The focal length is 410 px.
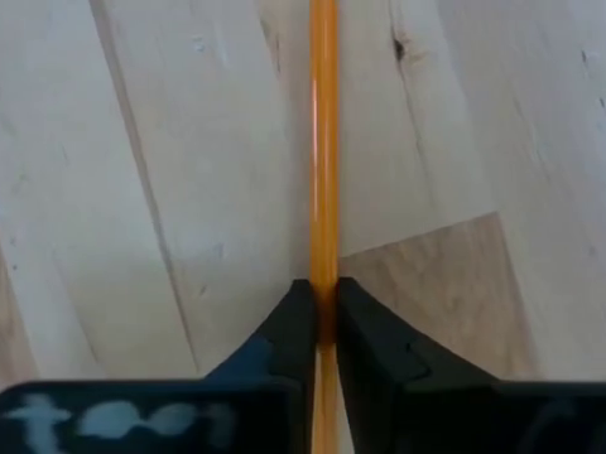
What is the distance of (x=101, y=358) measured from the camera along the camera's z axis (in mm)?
90

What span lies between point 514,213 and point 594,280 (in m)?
0.02

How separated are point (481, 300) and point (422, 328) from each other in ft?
0.05

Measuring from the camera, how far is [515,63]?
0.281 ft

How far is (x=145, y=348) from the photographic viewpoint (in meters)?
0.09

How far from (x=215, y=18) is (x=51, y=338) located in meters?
0.08

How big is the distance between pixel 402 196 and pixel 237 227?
36 mm

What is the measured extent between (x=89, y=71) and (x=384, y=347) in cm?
8.1

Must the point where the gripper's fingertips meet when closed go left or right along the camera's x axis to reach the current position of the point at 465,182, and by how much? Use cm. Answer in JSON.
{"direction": "right", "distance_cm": 2.7}

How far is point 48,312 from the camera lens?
0.293 feet

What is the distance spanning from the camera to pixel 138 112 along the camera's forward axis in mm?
86

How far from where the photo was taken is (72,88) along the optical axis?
8.5cm

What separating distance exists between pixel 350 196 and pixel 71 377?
7.5 cm

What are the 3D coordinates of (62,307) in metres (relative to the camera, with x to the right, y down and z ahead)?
(-0.054, 0.018, 0.089)

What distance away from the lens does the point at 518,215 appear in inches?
3.48

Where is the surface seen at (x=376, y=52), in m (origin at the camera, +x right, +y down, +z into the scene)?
(0.015, -0.036, 0.085)

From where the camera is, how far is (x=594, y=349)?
0.09 meters

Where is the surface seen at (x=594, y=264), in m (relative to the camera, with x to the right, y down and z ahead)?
(0.063, 0.008, 0.090)

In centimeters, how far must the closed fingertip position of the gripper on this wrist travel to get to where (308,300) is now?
2.5

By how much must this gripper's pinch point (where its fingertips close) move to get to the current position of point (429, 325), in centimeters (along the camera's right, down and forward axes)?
(2.1, 0.2, -1.9)

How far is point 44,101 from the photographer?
85 mm
